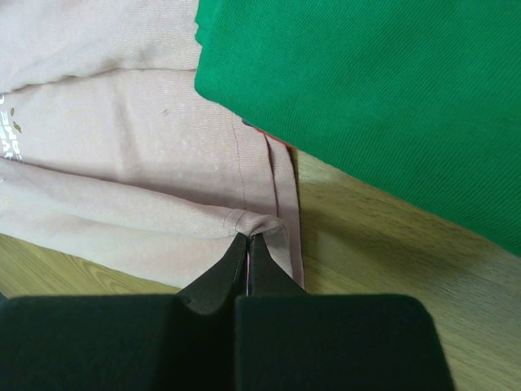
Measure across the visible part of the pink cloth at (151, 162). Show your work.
Actual size ≈ 14.9 cm
Endpoints: (151, 70), (151, 279)
Apparent size = 279 - 70 = 209 px
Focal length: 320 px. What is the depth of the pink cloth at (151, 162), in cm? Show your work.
Distance = focal length · actual size / apparent size = 320 · 14.9 / 209 = 22.8 cm
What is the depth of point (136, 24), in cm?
17.7
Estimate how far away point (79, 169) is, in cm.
26.1
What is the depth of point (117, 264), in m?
0.26
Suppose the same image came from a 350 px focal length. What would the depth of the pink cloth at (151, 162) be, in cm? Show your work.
Distance = focal length · actual size / apparent size = 350 · 14.9 / 209 = 25.0 cm
